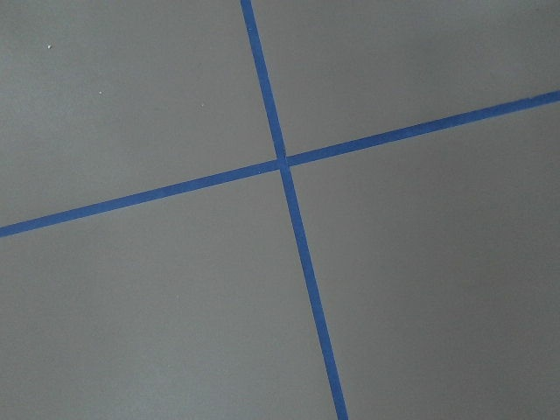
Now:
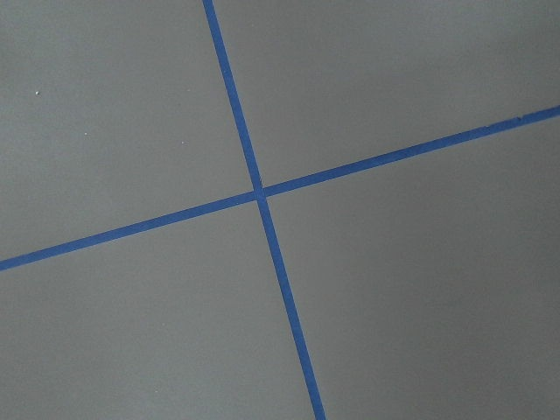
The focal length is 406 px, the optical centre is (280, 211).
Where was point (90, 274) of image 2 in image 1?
[102, 241]
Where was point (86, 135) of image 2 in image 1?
[100, 94]
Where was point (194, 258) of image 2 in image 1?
[212, 228]
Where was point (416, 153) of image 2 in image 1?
[452, 125]
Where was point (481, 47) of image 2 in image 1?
[529, 12]
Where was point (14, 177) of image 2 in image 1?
[24, 136]
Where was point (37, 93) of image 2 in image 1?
[49, 47]
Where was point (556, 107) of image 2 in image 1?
out of view
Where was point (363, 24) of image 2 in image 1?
out of view
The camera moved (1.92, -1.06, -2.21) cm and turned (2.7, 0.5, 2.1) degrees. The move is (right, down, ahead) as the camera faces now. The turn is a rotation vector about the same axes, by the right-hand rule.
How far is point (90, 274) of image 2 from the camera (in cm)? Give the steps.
Same point in image 1: (102, 241)
Lens distortion: small
With the camera's turn undone = (102, 241) rotated by (-2.7, -0.5, -2.1) degrees = (98, 267)
Parallax in x = 98 - 90 = 8 px, too small to triangulate
Depth ~ 42.3 cm
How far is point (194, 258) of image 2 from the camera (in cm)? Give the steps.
Same point in image 1: (212, 228)
Lens distortion: small
With the camera's turn undone = (212, 228) rotated by (-2.7, -0.5, -2.1) degrees = (209, 250)
Parallax in x = 209 - 194 = 15 px
Pixels from centre = 209 - 280 = -71 px
Depth = (focal length * move right - pixels from centre * move ahead) / parallax = (406 * 1.92 - (-71) * (-2.21)) / 15 = (779.52 - 156.91) / 15 = 622.61 / 15 = 41.5 cm
